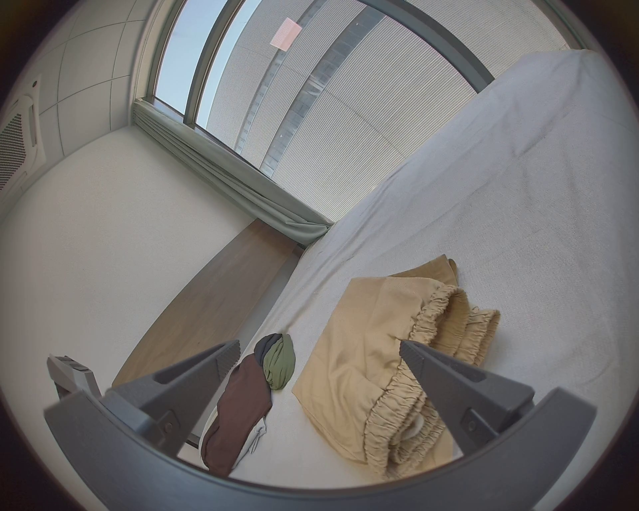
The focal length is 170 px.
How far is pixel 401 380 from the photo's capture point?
4.75 inches

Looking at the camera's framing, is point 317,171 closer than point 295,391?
No

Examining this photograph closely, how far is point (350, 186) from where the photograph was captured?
109.2cm

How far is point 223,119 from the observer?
3.391 ft

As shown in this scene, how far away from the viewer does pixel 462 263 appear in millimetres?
183

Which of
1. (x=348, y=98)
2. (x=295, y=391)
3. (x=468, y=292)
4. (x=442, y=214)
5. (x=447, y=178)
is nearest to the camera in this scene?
(x=468, y=292)

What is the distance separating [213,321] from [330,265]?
0.715m

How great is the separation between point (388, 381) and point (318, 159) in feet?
3.877

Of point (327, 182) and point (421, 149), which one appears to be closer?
point (421, 149)

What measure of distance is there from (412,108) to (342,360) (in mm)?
1172

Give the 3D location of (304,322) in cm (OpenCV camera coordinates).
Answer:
(-4.1, 19.2, 48.0)

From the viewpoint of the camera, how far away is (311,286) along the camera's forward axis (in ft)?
2.080

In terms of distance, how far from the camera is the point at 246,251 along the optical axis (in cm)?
113.7

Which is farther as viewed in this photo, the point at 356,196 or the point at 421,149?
the point at 356,196

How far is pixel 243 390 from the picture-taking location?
0.375 m

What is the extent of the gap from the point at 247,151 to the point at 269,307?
1.162m

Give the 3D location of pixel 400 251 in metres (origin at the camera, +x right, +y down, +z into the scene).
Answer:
(0.164, -0.010, 0.324)

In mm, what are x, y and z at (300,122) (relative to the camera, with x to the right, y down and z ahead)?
(-114, -851, 928)

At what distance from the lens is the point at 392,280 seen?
0.229 metres

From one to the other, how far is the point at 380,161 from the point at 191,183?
1.461m

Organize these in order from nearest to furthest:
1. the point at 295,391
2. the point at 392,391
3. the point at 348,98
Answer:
1. the point at 392,391
2. the point at 295,391
3. the point at 348,98

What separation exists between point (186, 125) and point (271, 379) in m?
1.815

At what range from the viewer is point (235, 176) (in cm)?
112.1
